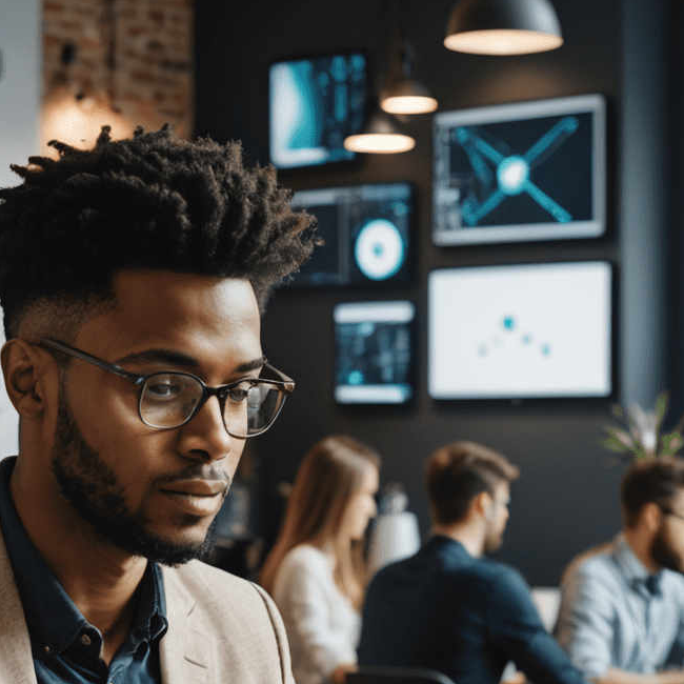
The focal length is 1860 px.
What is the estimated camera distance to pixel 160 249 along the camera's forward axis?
1.71m

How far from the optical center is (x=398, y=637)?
183 inches

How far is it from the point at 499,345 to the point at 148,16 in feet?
7.16

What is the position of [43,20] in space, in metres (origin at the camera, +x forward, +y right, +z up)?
(7.54, -1.20, 1.28)

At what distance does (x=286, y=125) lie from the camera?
25.7 feet

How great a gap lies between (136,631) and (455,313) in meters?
5.49

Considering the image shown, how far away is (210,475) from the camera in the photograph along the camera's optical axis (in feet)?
5.53

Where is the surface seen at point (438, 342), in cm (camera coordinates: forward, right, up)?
(728, 37, 0)

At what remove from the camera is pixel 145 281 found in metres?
1.71

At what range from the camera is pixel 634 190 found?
686cm

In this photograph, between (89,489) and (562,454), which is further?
(562,454)

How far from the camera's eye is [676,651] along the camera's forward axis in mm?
5697

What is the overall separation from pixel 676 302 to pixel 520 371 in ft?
2.03

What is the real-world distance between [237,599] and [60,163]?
1.61 ft

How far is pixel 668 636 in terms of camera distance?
18.4 ft

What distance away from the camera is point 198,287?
1.71m

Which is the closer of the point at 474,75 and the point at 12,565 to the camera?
the point at 12,565

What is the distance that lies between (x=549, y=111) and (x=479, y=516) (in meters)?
2.65

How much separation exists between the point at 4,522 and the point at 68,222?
29 centimetres

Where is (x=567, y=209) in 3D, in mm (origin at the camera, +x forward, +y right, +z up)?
(6935, 821, 477)
